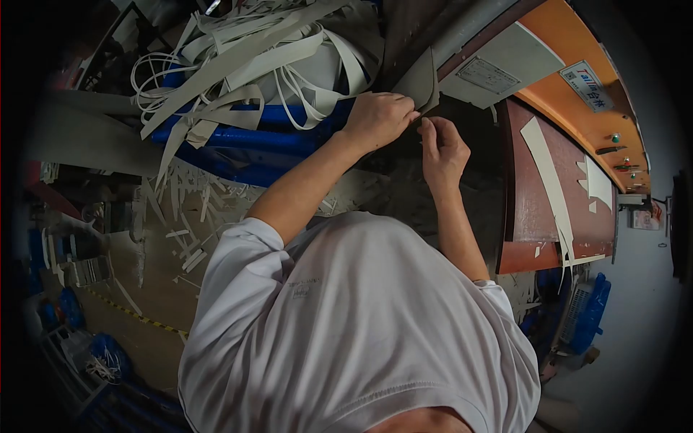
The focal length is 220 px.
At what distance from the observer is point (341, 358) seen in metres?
0.147

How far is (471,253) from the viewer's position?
0.343 meters

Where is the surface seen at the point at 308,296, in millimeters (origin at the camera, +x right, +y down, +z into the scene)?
(-41, 68, 204)

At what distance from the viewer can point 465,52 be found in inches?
9.86

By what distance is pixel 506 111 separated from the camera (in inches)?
17.36

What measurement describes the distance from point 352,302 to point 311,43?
37.8cm

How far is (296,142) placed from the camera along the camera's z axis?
1.288 ft

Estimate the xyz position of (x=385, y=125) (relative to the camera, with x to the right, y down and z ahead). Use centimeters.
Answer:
(4.8, -14.0, 28.4)

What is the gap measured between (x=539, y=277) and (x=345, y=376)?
2.419 meters

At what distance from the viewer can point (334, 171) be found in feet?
1.007

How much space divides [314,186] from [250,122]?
0.233 m

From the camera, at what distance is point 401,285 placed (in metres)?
0.219

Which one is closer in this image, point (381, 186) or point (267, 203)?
point (267, 203)

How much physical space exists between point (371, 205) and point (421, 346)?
1291 millimetres

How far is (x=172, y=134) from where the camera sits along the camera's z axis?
329 mm

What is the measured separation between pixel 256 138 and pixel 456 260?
1.397 ft

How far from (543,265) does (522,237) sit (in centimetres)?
21.0

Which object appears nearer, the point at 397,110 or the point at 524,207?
the point at 397,110

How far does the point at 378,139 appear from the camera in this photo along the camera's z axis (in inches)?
11.76

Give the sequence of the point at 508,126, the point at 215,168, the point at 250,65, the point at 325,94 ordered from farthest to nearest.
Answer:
the point at 215,168 → the point at 508,126 → the point at 325,94 → the point at 250,65

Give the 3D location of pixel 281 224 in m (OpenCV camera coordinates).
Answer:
(-0.096, -0.002, 0.296)

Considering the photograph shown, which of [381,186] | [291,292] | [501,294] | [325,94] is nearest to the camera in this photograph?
[291,292]

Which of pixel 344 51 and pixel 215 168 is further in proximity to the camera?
pixel 215 168
